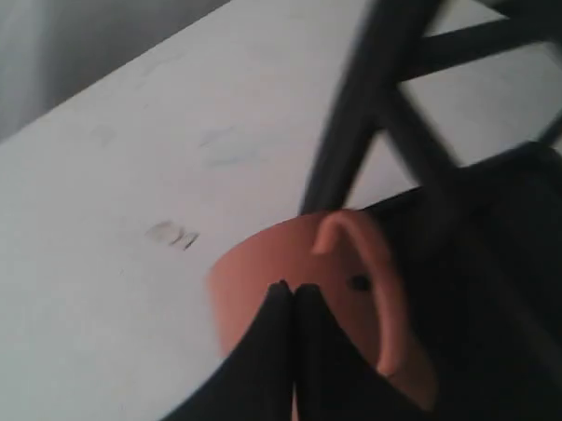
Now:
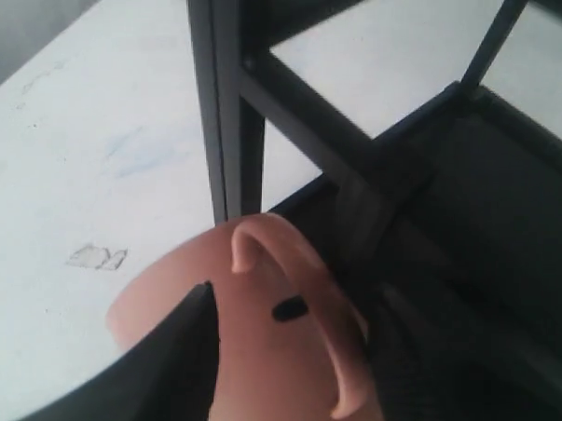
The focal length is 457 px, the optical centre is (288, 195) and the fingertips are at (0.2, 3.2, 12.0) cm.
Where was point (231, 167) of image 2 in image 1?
[335, 170]
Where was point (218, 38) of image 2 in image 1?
[371, 67]
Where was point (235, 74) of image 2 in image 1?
[373, 96]
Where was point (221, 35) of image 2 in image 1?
[375, 65]
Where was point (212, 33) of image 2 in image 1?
[368, 62]
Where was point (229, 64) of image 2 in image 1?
[372, 87]
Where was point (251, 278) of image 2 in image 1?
[328, 258]
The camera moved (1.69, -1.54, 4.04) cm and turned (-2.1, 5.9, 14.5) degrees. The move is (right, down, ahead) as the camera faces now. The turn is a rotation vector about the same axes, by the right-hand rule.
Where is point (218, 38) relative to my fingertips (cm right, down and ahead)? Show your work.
Match in image 1: (371, 67)
Lens distortion: small
Corrected for the turn = (371, 67) rotated by (2.1, -5.9, -14.5) degrees = (288, 39)
Parallax in x = 288 - 218 = 70 px
Pixels from centre = 288 - 288 = 0 px
Depth = (focal length · move right - pixels from centre · move ahead) / parallax = (457 · 1.69 - 0 · 4.04) / 70 = (772.33 - 0) / 70 = 772.33 / 70 = 11.0 cm
Right of the camera = (x - centre x) · depth / focal length = (218 - 288) · 11.0 / 457 = -1.7 cm
Down from the camera = (y - centre y) · depth / focal length = (38 - 195) · 11.0 / 457 = -3.8 cm
Offset = (right, down, depth) - fingertips = (-1.7, -3.8, 11.0) - (0.2, 3.2, 12.0) = (-1.9, -7.0, -1.0) cm
Is that point where the fingertips would close? no
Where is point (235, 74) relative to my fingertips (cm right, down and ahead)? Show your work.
Match in image 1: (373, 96)
Lens distortion: small
Corrected for the turn = (373, 96) rotated by (2.1, -5.9, -14.5) degrees = (297, 67)
Parallax in x = 297 - 235 = 62 px
Pixels from centre = 297 - 288 = 9 px
Depth = (focal length · move right - pixels from centre · move ahead) / parallax = (457 · 1.69 - 9 · 4.04) / 62 = (772.33 - 36.36) / 62 = 735.97 / 62 = 11.9 cm
Right of the camera = (x - centre x) · depth / focal length = (235 - 288) · 11.9 / 457 = -1.4 cm
Down from the camera = (y - centre y) · depth / focal length = (74 - 195) · 11.9 / 457 = -3.2 cm
Offset = (right, down, depth) - fingertips = (-1.4, -3.2, 11.9) - (0.2, 3.2, 12.0) = (-1.6, -6.4, -0.1) cm
Is that point where the fingertips would close? no
